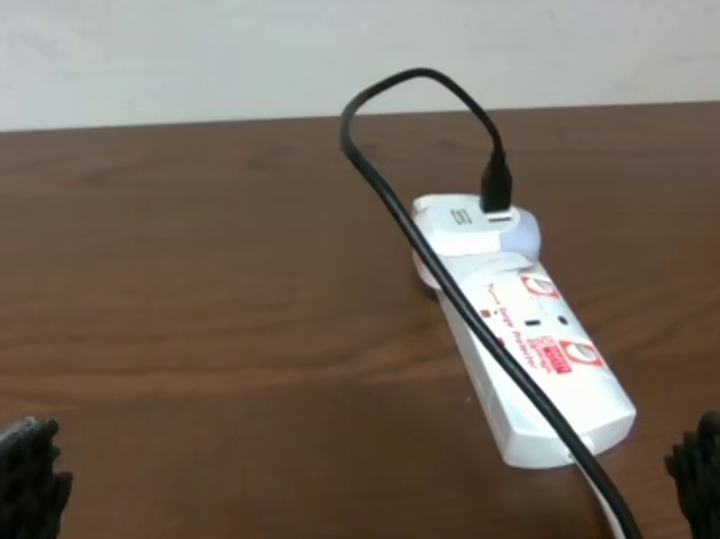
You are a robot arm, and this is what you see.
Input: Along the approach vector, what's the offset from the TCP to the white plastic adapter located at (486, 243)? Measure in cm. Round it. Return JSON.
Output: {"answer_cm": 24}
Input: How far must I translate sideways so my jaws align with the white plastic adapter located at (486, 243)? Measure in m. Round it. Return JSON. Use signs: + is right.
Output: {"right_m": 0.07}
